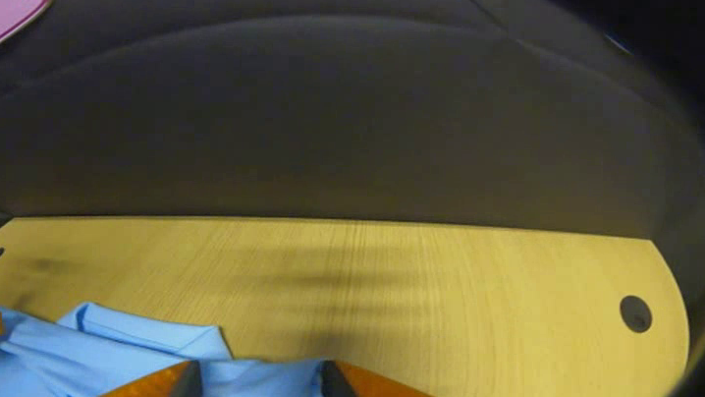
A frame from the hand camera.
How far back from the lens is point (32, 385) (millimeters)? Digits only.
73
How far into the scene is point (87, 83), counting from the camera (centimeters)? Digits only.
16
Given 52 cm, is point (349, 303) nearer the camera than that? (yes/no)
yes
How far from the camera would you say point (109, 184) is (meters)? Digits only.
0.27
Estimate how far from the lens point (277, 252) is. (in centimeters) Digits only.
28
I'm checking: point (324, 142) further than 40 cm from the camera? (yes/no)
no
